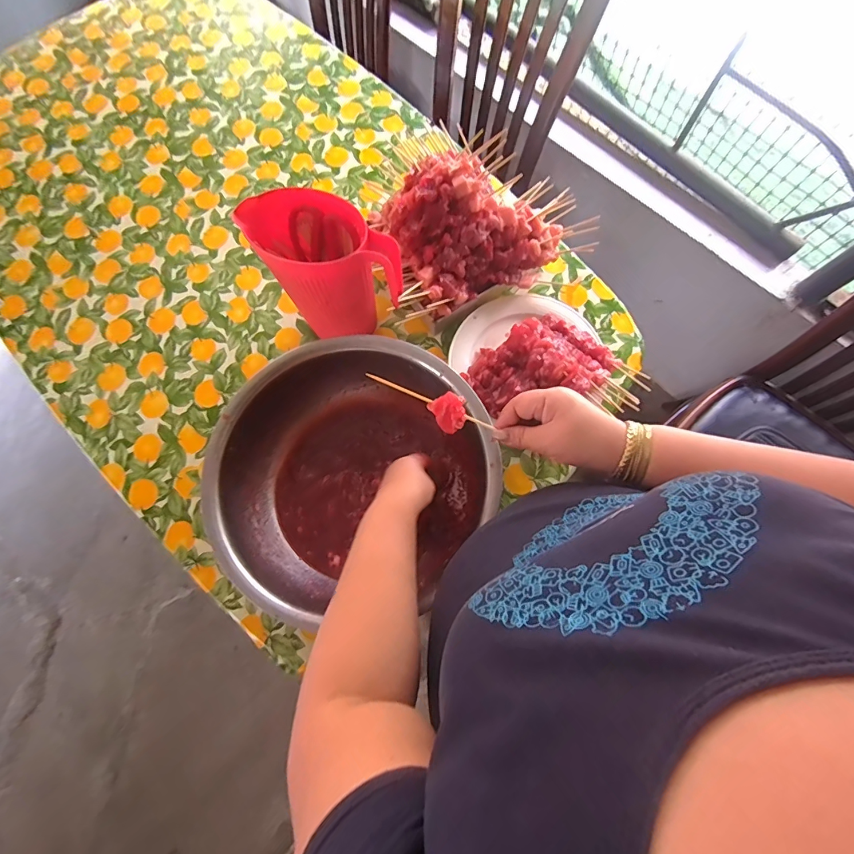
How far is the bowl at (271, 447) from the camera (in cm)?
58.9
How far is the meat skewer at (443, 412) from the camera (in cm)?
46.4
